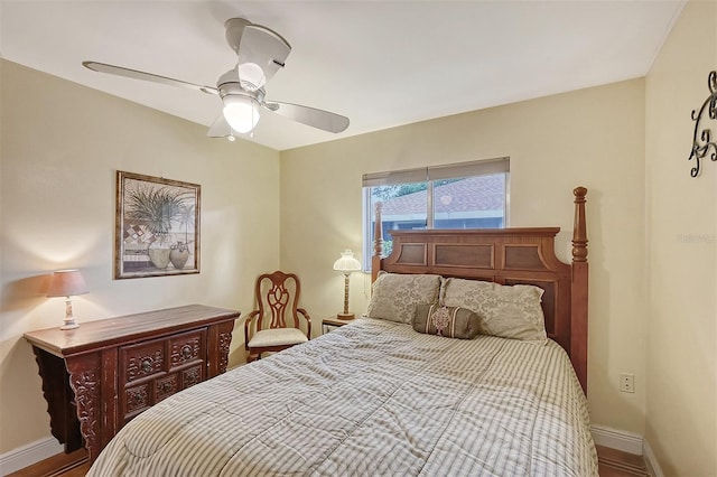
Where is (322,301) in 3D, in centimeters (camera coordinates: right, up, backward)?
(-40, -69, -356)

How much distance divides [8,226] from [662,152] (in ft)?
12.7

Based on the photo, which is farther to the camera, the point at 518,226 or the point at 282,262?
the point at 282,262

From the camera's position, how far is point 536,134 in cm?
246

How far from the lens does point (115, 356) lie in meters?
2.01

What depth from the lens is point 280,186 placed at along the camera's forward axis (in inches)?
154

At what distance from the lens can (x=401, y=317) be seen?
248 centimetres

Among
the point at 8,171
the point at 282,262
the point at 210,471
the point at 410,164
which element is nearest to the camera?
the point at 210,471

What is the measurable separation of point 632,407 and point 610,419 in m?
0.16

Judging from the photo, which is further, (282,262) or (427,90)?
(282,262)

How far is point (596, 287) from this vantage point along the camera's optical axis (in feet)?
7.42

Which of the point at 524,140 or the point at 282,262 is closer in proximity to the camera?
the point at 524,140

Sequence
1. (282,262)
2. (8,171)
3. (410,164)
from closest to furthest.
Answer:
(8,171) < (410,164) < (282,262)

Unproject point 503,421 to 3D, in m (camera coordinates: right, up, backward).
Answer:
(0.50, -0.63, -1.12)

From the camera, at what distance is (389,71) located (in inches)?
81.8

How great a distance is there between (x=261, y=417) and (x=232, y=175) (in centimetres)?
272

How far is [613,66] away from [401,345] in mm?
2149

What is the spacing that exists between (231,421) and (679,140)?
2.33m

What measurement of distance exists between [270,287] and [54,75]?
2.51m

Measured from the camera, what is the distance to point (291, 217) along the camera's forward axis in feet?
12.5

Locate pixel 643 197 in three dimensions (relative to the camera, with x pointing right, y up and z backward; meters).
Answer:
(1.85, 0.27, -2.13)

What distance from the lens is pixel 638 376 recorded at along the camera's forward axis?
2146 millimetres

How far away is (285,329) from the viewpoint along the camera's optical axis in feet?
11.1
